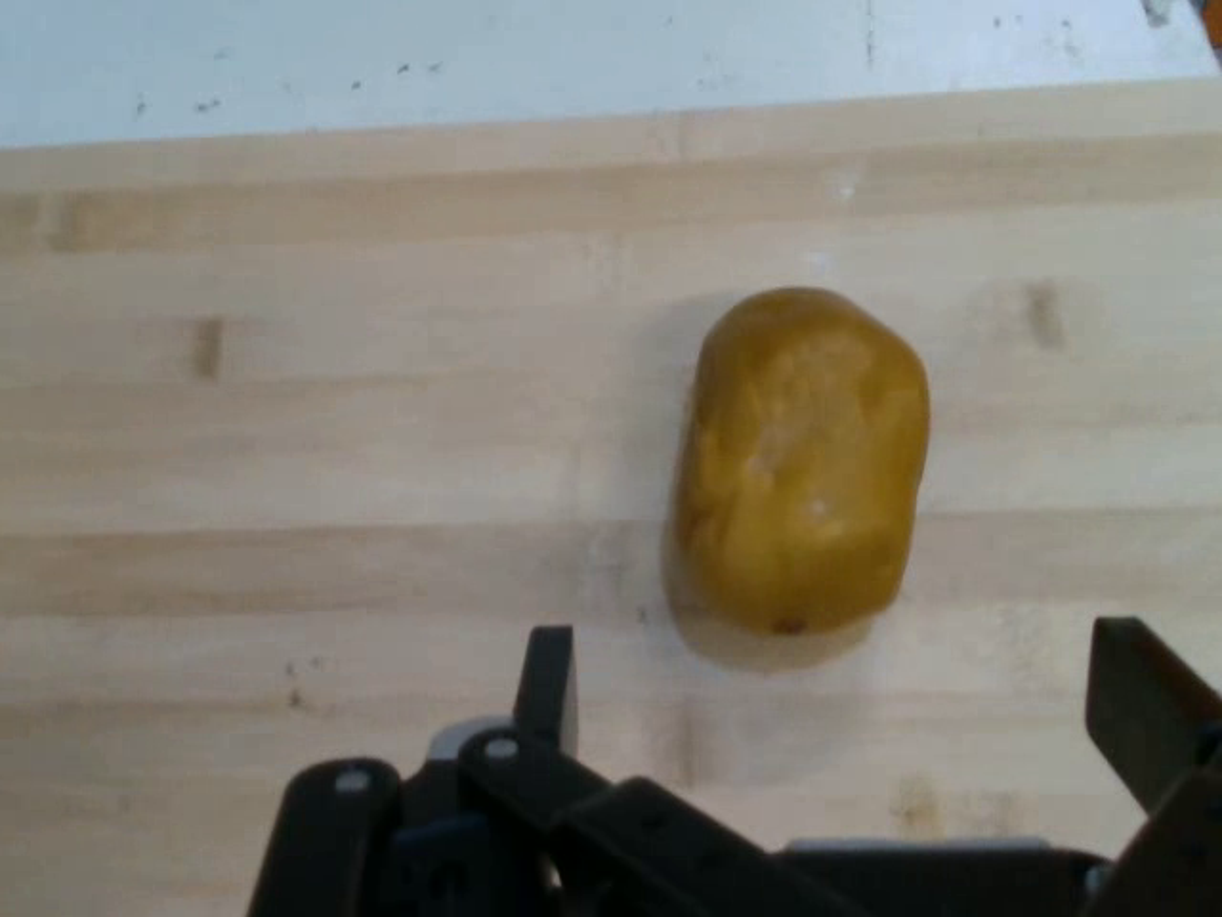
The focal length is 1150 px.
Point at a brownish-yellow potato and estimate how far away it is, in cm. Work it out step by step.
Position in the image: (808, 434)
Opposite edges: (773, 630), (831, 293)
Apparent size = sqrt((831 - 773)**2 + (630 - 293)**2) = 342 px
Actual size ~ 8.6 cm
Depth = focal length * actual size / apparent size = 1150 * 8.6 / 342 = 28.9 cm
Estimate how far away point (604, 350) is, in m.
0.345
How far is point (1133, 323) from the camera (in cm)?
32.9
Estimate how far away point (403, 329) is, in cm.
35.6
